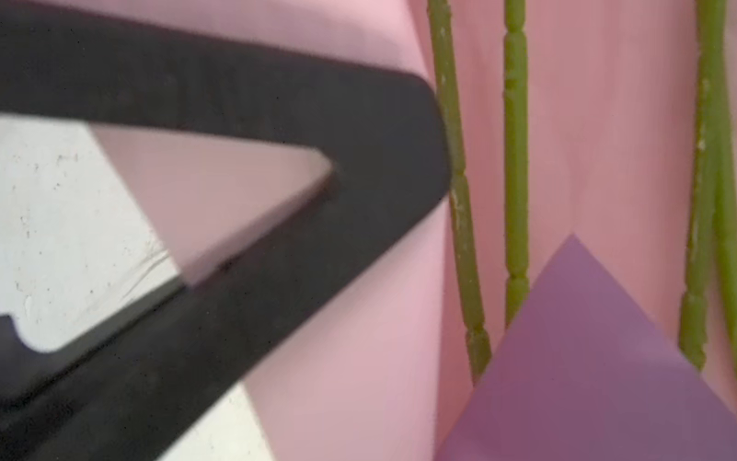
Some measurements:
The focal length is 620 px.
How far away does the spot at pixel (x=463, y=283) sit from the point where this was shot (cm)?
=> 16.3 cm.
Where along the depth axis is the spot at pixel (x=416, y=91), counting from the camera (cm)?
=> 6.9 cm.
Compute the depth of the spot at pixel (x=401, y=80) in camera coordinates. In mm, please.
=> 68 mm.
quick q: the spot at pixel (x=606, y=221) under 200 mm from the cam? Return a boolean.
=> True
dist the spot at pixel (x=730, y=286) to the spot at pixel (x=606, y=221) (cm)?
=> 2.9 cm.
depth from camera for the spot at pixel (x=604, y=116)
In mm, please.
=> 137 mm.
